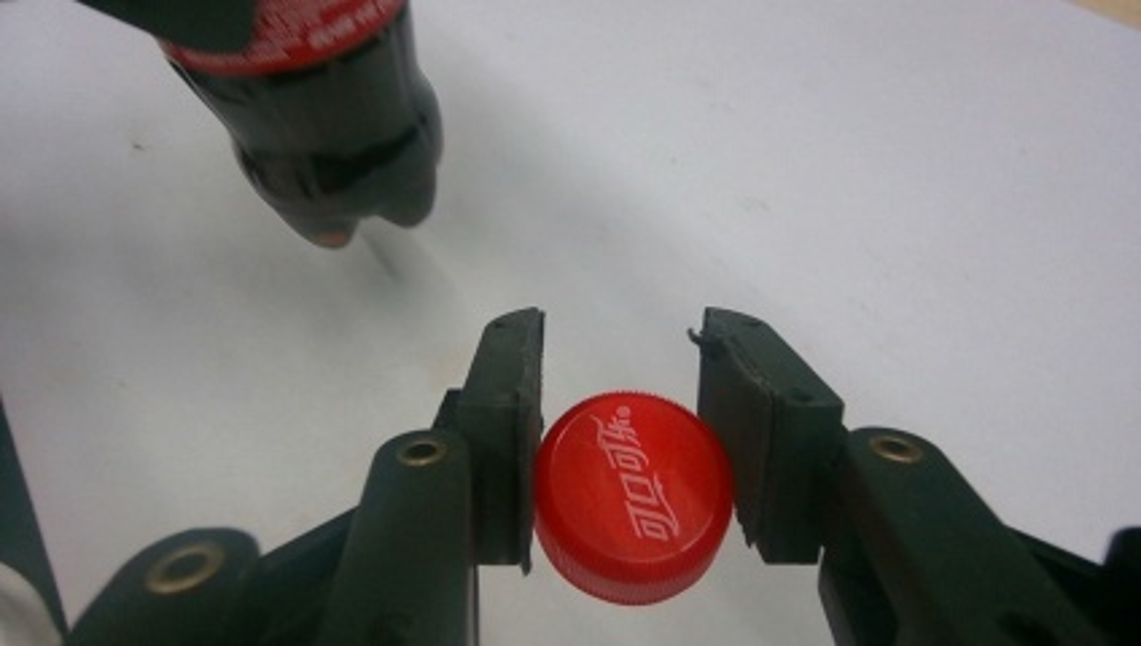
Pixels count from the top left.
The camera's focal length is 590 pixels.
1. With only leftward moves allowed in the camera's view, which of the red screw cap located at 633,491 or the bottle located at 324,111 should be moved to close the gap between them?
the red screw cap
2. A list of the two items meant to run from right to left was accidentally written left to right. Which item heads that mistaken list, the red screw cap located at 633,491 or the bottle located at 324,111?
the bottle
3. If the two objects were actually the same size, which would look bigger in the image, the bottle located at 324,111 or the red screw cap located at 633,491?
the red screw cap
